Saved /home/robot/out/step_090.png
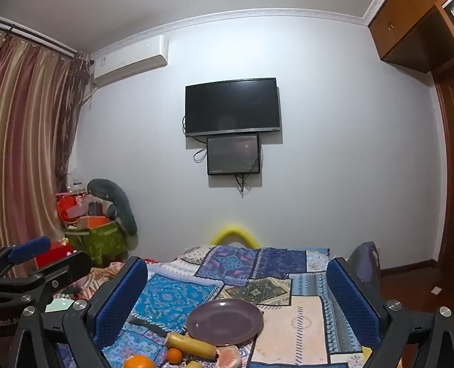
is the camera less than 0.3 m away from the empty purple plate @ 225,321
No.

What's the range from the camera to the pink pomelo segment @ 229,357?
About 0.31 m.

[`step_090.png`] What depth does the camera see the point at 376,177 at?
About 1.44 m.

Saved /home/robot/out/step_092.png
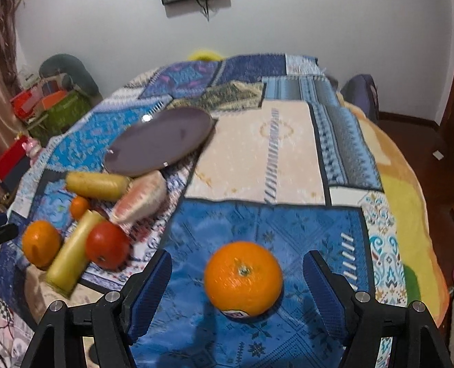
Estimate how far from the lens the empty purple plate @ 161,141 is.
About 0.35 m.

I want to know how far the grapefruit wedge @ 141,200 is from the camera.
About 0.21 m.

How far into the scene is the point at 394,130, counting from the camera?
About 1.31 m.

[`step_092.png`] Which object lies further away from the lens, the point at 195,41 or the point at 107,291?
The point at 195,41.

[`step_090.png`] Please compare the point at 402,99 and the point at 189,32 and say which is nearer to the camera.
The point at 402,99.

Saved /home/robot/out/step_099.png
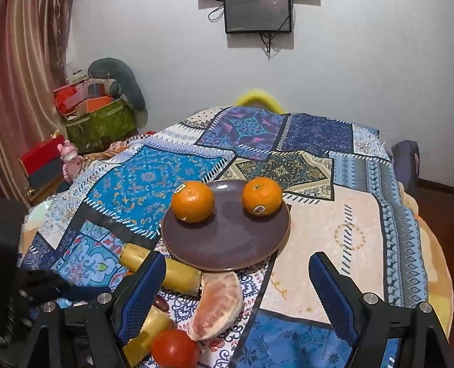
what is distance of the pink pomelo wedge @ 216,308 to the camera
About 0.18 m.

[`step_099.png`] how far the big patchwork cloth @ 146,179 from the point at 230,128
About 0.29 m.

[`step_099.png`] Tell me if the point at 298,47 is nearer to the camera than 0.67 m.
No.

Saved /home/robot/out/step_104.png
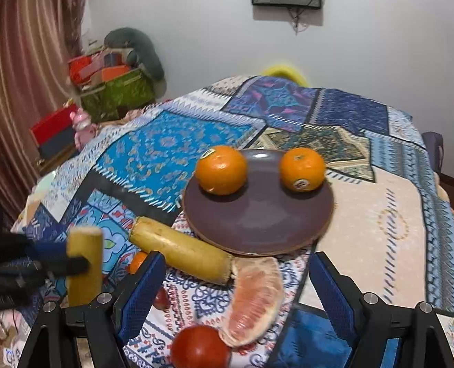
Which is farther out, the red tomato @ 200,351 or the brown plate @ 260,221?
The brown plate.

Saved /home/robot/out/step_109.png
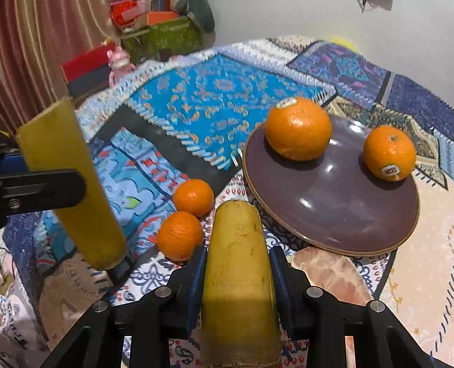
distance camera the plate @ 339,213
About 0.17 m.

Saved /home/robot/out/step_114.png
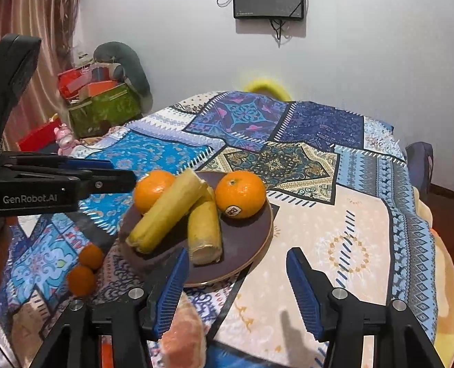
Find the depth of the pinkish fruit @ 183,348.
About 0.13 m.

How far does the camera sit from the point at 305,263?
About 0.09 m.

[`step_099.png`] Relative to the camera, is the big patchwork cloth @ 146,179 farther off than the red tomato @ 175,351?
Yes.

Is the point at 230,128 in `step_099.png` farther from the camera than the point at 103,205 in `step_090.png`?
No.

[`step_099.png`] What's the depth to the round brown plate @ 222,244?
About 0.29 m.

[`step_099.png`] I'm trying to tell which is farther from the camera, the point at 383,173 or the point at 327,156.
The point at 327,156.

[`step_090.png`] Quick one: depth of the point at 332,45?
About 1.45 m.

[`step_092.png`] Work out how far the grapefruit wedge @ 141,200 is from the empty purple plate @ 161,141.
About 0.17 m.

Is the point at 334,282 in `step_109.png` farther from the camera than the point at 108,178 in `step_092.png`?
No.

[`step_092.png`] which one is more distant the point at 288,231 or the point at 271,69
The point at 271,69.

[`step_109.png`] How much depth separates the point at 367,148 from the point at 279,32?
About 0.88 m.

